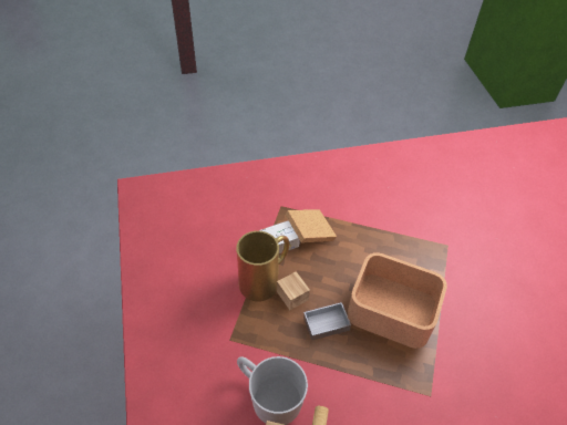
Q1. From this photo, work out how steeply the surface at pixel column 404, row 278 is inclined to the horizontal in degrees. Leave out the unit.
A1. 89

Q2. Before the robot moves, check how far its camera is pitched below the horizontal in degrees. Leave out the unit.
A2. 50

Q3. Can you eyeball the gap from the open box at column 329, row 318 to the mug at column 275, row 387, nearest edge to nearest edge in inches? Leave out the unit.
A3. 3.1

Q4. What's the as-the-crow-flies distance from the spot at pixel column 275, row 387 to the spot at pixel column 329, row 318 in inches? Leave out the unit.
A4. 6.1

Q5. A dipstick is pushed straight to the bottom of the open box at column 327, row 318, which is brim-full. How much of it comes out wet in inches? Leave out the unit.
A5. 0.7

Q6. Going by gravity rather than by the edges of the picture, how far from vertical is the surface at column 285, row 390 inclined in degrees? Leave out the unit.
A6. 90

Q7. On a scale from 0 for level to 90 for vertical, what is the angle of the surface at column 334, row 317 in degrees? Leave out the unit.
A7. 1

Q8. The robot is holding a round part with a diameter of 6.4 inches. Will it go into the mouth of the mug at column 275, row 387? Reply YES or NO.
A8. NO

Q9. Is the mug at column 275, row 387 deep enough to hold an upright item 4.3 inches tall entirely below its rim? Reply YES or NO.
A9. NO

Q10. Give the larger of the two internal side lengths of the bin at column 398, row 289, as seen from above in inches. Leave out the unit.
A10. 5.2

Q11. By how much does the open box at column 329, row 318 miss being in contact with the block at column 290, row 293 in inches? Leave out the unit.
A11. 1.0

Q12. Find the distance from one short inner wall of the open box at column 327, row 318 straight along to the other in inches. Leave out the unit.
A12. 2.6

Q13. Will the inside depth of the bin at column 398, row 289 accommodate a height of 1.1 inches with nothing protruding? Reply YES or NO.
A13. YES

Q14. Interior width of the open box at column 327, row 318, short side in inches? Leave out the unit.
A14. 1.6

